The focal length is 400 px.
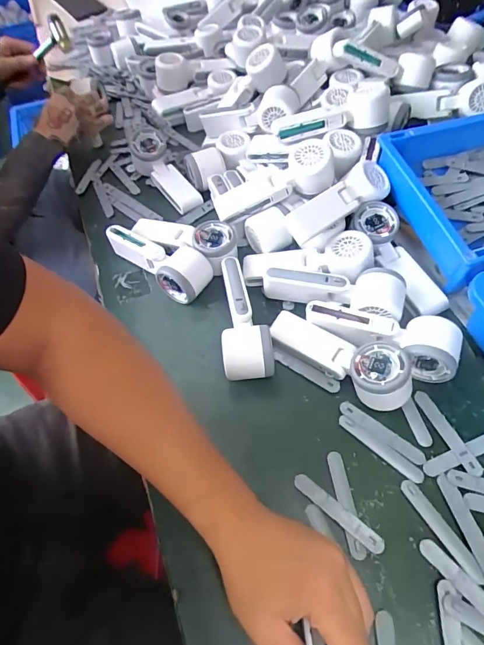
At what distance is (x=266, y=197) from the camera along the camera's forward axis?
539 millimetres

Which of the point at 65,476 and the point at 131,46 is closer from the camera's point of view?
the point at 65,476

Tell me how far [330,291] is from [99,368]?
11.20 inches

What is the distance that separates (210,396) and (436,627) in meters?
0.292

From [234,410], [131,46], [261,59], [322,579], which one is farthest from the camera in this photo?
[131,46]

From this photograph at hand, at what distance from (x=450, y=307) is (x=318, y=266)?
17.1cm

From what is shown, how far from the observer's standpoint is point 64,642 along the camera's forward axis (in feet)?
1.235

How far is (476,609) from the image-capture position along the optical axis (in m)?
0.334

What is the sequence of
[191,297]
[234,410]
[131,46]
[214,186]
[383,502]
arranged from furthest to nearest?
1. [131,46]
2. [214,186]
3. [191,297]
4. [234,410]
5. [383,502]

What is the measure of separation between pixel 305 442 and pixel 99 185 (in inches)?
21.22

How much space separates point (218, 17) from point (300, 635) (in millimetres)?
1122

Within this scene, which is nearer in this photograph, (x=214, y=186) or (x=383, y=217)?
(x=383, y=217)

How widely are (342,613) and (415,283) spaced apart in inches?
14.50

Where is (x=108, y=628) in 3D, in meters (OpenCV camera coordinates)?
(-0.130, 0.298, 0.392)

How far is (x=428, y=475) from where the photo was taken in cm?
40.0

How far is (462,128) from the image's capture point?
0.534 m

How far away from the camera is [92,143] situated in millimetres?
740

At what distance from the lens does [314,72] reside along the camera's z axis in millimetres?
661

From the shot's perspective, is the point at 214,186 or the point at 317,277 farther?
the point at 214,186

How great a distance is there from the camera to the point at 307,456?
418 mm

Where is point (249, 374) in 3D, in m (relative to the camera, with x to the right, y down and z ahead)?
(0.009, 0.058, 0.450)

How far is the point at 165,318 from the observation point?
0.535 meters

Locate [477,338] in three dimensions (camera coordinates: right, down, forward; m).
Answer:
(0.277, 0.019, 0.473)
